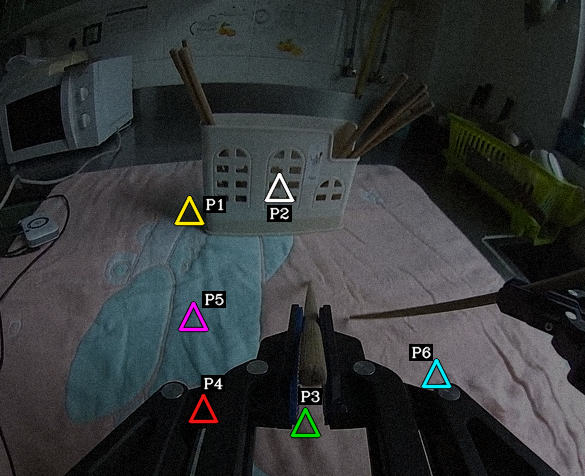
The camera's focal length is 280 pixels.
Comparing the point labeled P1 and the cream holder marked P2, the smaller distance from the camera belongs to the cream holder marked P2.
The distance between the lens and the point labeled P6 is 9 in.
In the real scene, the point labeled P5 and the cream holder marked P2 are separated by 7 in, point to point.
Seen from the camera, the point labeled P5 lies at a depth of 10 in.
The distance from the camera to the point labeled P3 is 7 in.
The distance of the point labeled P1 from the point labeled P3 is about 13 in.
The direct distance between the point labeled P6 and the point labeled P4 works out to 10 in.
